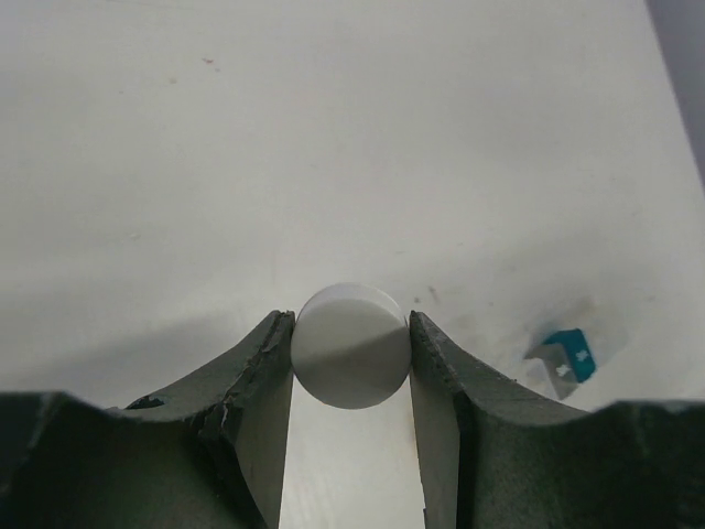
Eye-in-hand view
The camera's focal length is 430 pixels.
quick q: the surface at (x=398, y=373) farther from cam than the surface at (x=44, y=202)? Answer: no
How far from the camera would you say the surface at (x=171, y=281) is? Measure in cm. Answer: 23.4
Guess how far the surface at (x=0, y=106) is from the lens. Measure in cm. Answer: 21.1
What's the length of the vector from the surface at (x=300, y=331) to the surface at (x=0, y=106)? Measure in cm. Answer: 20.2
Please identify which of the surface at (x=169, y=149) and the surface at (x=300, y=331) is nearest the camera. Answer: surface at (x=300, y=331)
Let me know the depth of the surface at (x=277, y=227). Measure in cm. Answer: 26.9
